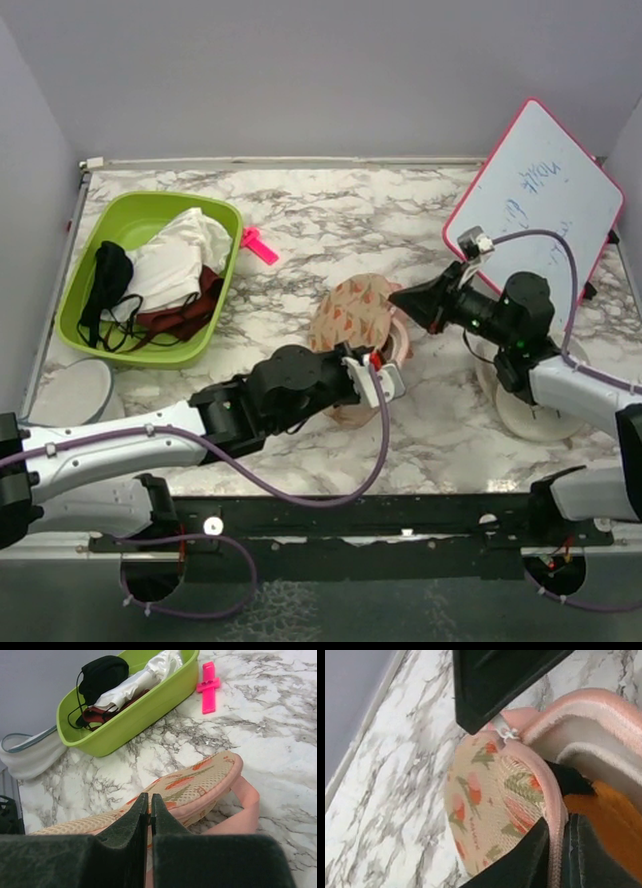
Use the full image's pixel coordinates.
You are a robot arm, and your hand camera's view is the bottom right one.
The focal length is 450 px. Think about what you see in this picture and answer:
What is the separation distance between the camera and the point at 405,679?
2.208 feet

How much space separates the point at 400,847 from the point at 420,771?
0.304ft

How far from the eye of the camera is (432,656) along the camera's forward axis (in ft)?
2.120

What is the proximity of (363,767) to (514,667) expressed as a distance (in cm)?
47.5

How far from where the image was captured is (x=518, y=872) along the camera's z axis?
0.094 metres

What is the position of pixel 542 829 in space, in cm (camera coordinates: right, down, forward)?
(1.7, 1.7, 12.4)

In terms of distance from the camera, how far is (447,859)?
18.80 inches

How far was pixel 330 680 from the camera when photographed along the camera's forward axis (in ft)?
2.286

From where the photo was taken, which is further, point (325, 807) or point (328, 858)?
point (325, 807)

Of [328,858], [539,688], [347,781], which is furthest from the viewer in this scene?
[347,781]

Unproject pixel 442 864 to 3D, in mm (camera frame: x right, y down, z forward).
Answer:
(-40, 98, 480)

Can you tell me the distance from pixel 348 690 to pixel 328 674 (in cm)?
3.4

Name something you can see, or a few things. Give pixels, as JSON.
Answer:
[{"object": "orange bra", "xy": [629, 847]}]

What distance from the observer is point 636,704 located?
15.06 inches

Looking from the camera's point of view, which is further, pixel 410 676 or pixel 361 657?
pixel 361 657

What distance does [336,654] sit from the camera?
69.4 centimetres

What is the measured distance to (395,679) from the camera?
0.691 m

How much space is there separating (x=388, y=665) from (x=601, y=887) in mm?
684
